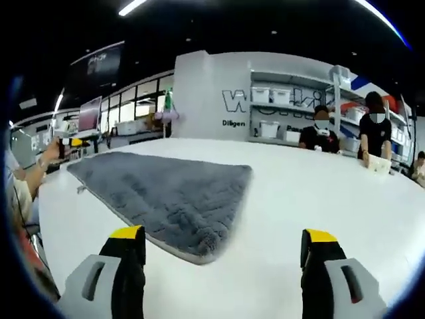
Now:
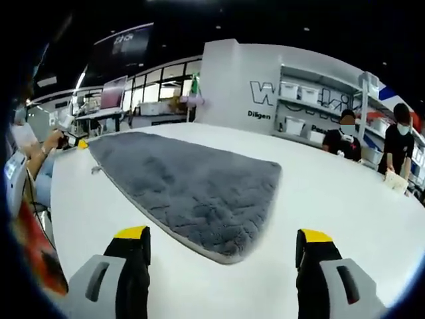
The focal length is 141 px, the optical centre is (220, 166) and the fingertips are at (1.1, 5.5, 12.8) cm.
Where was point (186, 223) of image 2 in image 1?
[162, 229]
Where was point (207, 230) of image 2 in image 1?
[181, 234]
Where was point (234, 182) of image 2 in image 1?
[204, 188]
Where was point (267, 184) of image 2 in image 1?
[237, 186]
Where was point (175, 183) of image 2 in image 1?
[152, 194]
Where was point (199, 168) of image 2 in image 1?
[172, 179]
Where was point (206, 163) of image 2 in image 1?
[179, 174]
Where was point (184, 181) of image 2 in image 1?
[160, 192]
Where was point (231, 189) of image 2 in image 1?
[202, 194]
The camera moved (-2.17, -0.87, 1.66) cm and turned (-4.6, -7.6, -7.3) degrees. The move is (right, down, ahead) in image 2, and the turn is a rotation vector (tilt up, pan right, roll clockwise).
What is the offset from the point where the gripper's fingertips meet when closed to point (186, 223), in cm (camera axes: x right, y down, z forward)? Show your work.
In image 1: (162, 229)
Lens distortion: too large to triangulate
Estimated depth ≈ 14.9 cm
Right of the camera ≈ -3.9 cm
Down from the camera ≈ 6.6 cm
From the fingertips = (right, down, depth) - fingertips = (-3.9, 6.6, 14.9) - (1.1, 5.5, 12.8) = (-5.0, 1.1, 2.1) cm
Between the fingers? no
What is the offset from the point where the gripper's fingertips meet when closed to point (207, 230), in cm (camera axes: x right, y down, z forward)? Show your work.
In image 1: (181, 234)
Lens distortion: too large to triangulate
Estimated depth ≈ 14.2 cm
Right of the camera ≈ -1.4 cm
Down from the camera ≈ 7.0 cm
From the fingertips = (right, down, depth) - fingertips = (-1.4, 7.0, 14.2) - (1.1, 5.5, 12.8) = (-2.5, 1.5, 1.4) cm
Between the fingers? maybe
